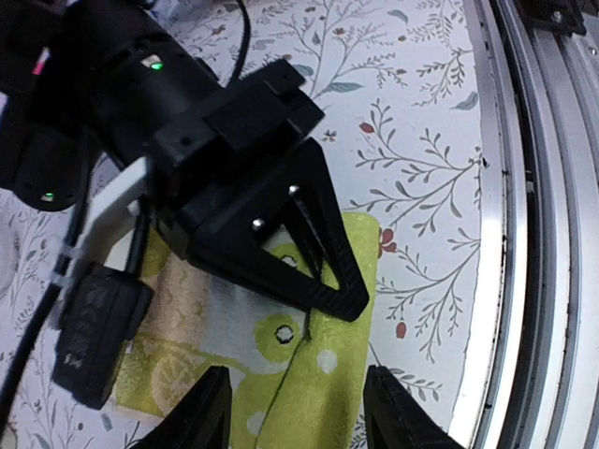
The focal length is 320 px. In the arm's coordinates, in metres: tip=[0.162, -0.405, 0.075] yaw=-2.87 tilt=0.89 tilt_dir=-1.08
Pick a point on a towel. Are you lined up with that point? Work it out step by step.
Towel: at (296, 364)
Going straight down, the gripper lands at: (319, 374)
Gap right in the image ~ -0.011 m
Gap up in the image ~ 0.004 m
Image right, in the arm's axes = (cos(yaw), sin(yaw)) = (cos(-2.87), sin(-2.87)) = (-0.963, -0.268)
Image up, in the arm's axes = (-sin(yaw), cos(yaw)) = (0.268, -0.963)
Move = gap right * image right + gap up * image up = -0.011 * (-0.963, -0.268) + 0.004 * (0.268, -0.963) = (0.012, -0.001) m
Goal = tip + move = (0.162, -0.405) + (0.012, -0.001) = (0.174, -0.406) m
Distance to move = sqrt(0.012**2 + (-0.001)**2) = 0.012 m
Lined up (within 0.02 m)? 0.012 < 0.02, so yes
